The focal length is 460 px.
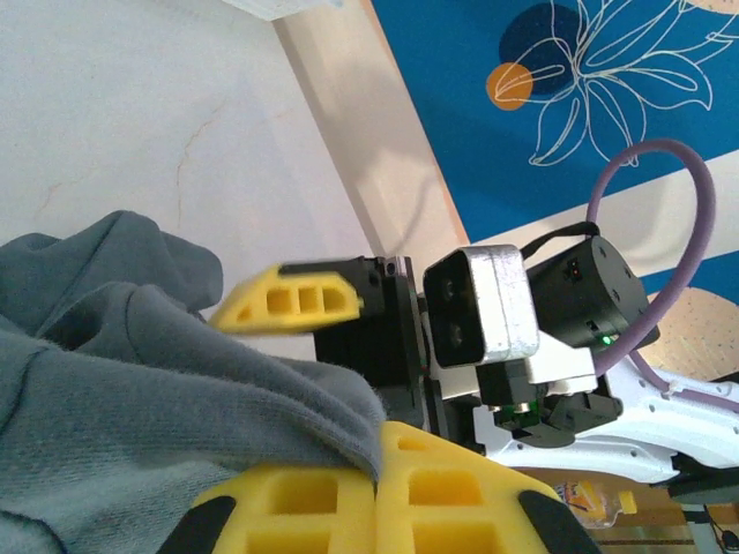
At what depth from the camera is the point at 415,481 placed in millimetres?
71

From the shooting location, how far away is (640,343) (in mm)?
242

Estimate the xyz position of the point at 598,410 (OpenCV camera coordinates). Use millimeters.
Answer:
(149, 87, 293)

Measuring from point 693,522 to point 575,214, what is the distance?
50.1 cm

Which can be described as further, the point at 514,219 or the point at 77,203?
the point at 514,219

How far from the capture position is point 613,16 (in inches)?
21.53

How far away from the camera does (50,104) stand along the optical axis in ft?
1.10

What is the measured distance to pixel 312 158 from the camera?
2.062 feet

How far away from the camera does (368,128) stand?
710 mm

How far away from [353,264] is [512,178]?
513mm

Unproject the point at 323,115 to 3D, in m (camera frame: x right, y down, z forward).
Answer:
(-0.074, -0.255, 0.721)

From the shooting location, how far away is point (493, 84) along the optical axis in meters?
0.62

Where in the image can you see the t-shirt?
[140, 382]

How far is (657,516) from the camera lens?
28.09 inches

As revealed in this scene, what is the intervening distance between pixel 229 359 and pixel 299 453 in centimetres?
2.3

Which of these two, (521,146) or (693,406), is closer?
(693,406)

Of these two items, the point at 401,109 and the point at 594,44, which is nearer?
the point at 594,44

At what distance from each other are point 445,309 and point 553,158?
0.53 meters
